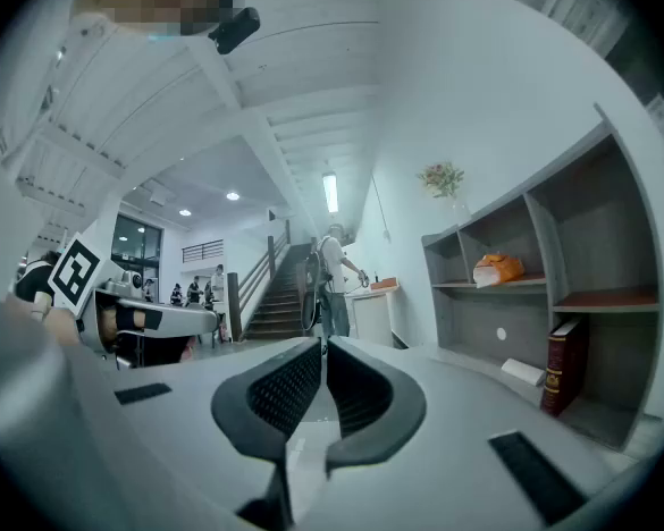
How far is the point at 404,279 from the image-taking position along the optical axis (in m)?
1.62

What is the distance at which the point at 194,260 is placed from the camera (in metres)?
3.86

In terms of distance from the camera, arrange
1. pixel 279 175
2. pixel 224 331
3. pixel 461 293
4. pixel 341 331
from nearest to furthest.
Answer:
1. pixel 461 293
2. pixel 341 331
3. pixel 279 175
4. pixel 224 331

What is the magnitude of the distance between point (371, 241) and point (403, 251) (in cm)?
138.1

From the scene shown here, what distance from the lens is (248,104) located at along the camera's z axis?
108.7 cm

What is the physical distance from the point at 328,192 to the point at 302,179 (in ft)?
1.83

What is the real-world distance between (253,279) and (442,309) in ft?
12.27

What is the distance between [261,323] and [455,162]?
348.2 centimetres

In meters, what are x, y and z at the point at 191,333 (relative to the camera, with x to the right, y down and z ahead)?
(-0.135, 0.068, 0.133)

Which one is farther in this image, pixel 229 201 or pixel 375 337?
pixel 229 201

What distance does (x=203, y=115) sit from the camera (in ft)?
3.38

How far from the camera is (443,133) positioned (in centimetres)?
61.3

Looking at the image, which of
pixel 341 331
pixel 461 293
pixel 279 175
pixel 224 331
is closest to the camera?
pixel 461 293

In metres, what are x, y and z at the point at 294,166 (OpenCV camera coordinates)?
(-0.553, -1.468, 2.267)

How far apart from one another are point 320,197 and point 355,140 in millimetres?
1509

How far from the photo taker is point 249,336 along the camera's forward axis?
9.515ft

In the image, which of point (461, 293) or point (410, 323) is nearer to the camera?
point (461, 293)

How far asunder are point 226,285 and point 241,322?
0.77 meters

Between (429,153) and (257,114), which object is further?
(257,114)

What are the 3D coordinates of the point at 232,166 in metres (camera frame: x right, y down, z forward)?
(-1.496, -1.471, 2.098)

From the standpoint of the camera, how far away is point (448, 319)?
2.683ft

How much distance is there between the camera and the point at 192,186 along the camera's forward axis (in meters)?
2.30

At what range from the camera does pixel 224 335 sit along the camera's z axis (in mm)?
2779
